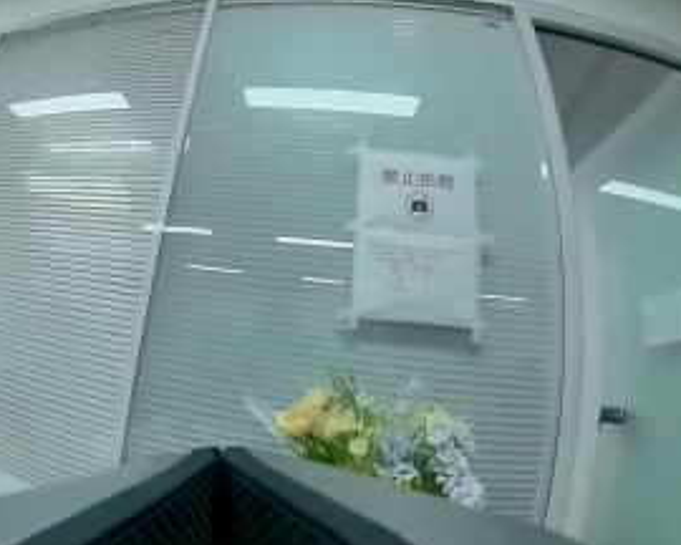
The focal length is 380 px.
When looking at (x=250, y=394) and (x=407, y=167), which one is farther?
(x=407, y=167)

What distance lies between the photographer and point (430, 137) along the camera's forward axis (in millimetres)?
1069

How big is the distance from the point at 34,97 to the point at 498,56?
1.636 metres

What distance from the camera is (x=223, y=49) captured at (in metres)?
1.106

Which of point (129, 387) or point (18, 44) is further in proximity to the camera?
point (18, 44)

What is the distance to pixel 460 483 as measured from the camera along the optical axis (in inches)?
12.90

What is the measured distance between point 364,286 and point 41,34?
5.397 feet

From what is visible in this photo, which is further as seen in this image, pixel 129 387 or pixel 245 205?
pixel 245 205

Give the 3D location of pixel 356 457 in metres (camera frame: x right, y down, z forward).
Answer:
(0.020, 0.167, 0.334)

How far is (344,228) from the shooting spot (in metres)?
0.988

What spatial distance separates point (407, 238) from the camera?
0.986m

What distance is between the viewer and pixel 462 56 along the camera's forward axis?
1156 millimetres

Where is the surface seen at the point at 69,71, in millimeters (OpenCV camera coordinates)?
(-950, -756, 1060)

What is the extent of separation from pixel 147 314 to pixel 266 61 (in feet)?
2.804

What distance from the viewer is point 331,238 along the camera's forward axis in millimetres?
979

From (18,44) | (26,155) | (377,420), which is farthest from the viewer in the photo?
(18,44)

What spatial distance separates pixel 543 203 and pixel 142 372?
1158 mm

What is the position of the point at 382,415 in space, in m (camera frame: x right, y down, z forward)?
(0.045, 0.140, 0.375)

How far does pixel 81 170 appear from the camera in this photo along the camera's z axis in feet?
3.173

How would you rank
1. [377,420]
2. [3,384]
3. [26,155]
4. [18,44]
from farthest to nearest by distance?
[18,44] > [26,155] > [3,384] > [377,420]

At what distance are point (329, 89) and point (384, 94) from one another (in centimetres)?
16.4

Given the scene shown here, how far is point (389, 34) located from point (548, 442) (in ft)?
4.117

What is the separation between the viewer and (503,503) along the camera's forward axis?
2.837 ft
